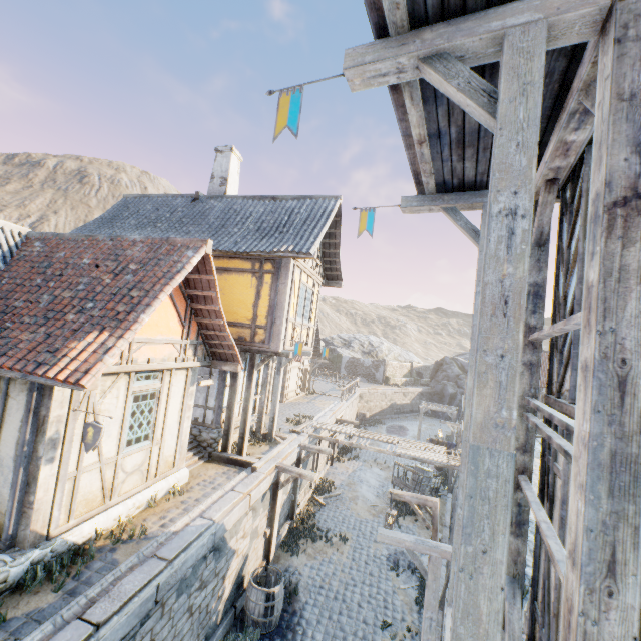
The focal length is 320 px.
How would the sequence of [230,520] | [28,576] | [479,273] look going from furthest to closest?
[230,520] → [28,576] → [479,273]

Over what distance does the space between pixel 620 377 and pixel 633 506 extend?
679 millimetres

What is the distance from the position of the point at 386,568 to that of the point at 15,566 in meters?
10.8

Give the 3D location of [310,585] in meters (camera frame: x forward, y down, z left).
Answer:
(10.18, 8.41, 0.30)

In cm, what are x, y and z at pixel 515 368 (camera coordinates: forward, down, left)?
(199, 30, -121)

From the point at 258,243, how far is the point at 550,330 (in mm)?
9120

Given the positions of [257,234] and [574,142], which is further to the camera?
[257,234]

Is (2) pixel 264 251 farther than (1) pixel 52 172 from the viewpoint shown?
No

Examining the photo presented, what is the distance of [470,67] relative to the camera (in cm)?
280

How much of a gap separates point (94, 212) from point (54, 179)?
16.6 m

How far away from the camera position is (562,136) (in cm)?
318

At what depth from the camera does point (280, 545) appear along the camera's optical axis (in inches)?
471

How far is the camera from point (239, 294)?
10.7m

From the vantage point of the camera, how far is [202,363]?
9125mm

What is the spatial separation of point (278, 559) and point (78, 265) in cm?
1111

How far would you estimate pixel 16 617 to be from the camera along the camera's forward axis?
457cm

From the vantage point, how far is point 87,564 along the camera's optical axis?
18.7ft

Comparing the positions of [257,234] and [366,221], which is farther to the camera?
[257,234]

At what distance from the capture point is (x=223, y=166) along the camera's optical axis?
45.8ft

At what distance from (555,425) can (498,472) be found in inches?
93.1

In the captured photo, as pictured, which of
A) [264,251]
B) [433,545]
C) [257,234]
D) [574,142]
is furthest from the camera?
[257,234]

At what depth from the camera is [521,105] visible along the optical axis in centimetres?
214

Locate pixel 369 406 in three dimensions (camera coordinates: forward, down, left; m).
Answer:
(34.47, 9.21, -5.22)
